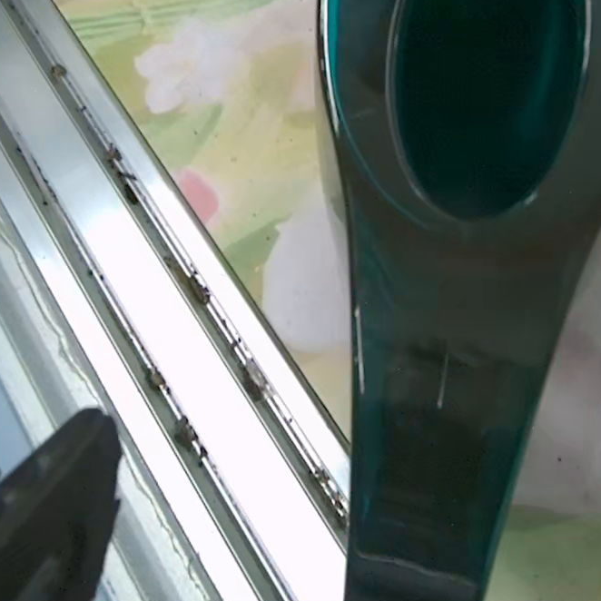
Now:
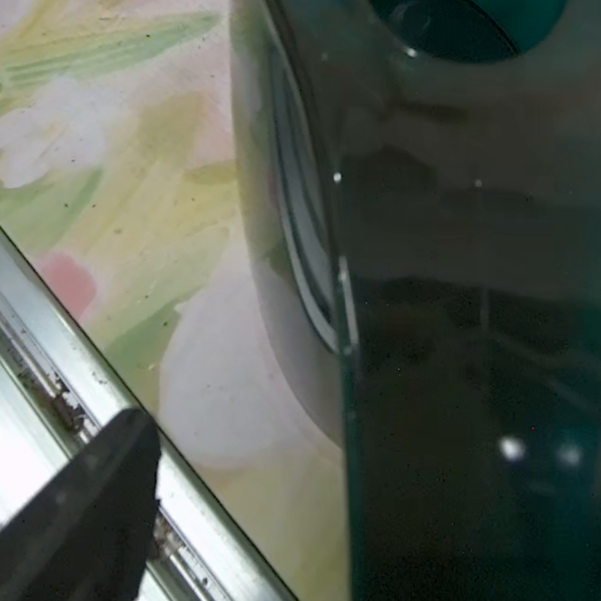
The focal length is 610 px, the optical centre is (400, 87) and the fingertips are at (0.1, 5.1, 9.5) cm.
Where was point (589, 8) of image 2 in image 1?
[563, 185]
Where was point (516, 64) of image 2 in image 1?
[496, 228]
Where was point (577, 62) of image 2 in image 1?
[544, 230]
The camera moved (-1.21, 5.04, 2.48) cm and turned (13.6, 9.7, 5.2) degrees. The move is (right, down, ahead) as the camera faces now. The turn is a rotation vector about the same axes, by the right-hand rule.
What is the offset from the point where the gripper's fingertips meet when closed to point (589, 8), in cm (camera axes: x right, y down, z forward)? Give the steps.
Match in image 1: (563, 185)
Lens distortion: small
Corrected for the turn = (563, 185) rotated by (-13.6, -9.7, -5.2) degrees = (478, 325)
Disparity in y = 325 - 8 = 317 px
Pixels from centre = 325 - 87 = 238 px
Depth = (focal length * move down - pixels from centre * move ahead) / disparity = (610 * 5.04 - 238 * 2.48) / 317 = (3074.4 - 590.24) / 317 = 2484.16 / 317 = 7.8 cm
Right of the camera = (x - centre x) * depth / focal length = (589 - 400) * 7.8 / 610 = 2.4 cm
Down from the camera = (y - centre y) * depth / focal length = (8 - 87) * 7.8 / 610 = -1.0 cm
Offset = (right, down, depth) - fingertips = (2.4, -1.0, 7.8) - (0.1, 5.1, 9.5) = (2.3, -6.1, -1.7) cm
If I closed now, would that point be between the fingertips? no
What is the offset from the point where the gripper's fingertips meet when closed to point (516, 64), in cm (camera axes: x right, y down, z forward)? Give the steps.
Match in image 1: (496, 228)
Lens distortion: small
Corrected for the turn = (496, 228) rotated by (-13.6, -9.7, -5.2) degrees = (416, 384)
Disparity in y = 384 - 64 = 320 px
Pixels from centre = 384 - 87 = 297 px
Depth = (focal length * move down - pixels from centre * move ahead) / disparity = (610 * 5.04 - 297 * 2.48) / 320 = (3074.4 - 736.56) / 320 = 2337.84 / 320 = 7.3 cm
Right of the camera = (x - centre x) * depth / focal length = (516 - 400) * 7.3 / 610 = 1.4 cm
Down from the camera = (y - centre y) * depth / focal length = (64 - 87) * 7.3 / 610 = -0.3 cm
Offset = (right, down, depth) - fingertips = (1.4, -0.3, 7.3) - (0.1, 5.1, 9.5) = (1.3, -5.4, -2.2) cm
If I closed now, would that point be between the fingertips? no
